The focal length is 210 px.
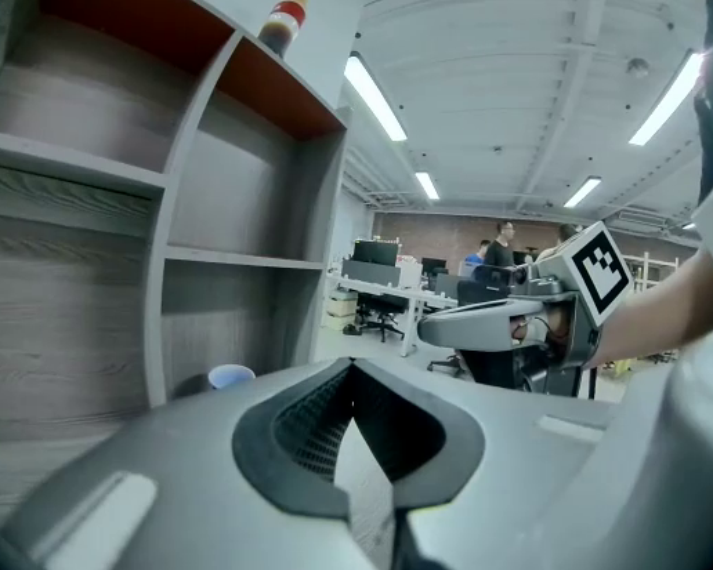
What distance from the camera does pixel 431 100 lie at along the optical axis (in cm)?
171.4

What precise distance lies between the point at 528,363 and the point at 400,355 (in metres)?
2.371

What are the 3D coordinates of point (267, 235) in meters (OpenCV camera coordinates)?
(-0.179, -0.097, 0.390)

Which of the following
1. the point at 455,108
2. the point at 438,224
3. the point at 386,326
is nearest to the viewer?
the point at 455,108

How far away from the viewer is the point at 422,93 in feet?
5.381

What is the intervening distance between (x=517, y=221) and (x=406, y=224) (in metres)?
2.490

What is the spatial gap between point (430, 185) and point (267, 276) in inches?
144.44

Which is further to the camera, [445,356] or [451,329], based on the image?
[445,356]

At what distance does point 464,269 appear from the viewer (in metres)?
2.074

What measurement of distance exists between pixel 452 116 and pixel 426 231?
280.5cm

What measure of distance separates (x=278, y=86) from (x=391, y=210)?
472.8cm

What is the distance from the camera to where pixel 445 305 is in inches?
81.19

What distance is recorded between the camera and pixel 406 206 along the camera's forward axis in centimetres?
454.9

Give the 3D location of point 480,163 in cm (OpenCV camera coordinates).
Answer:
(202.1, -190.5, 274.1)

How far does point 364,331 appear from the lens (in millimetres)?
3057

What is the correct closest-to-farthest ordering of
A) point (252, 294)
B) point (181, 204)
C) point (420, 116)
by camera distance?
point (181, 204), point (252, 294), point (420, 116)

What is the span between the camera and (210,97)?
212 mm

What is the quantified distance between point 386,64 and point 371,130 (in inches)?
52.91

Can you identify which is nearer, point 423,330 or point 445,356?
point 423,330

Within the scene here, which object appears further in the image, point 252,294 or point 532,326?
point 252,294

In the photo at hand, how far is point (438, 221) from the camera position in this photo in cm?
443.0

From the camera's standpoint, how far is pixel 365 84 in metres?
1.245

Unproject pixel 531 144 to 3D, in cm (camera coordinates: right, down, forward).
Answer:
(236.4, -179.0, 192.2)
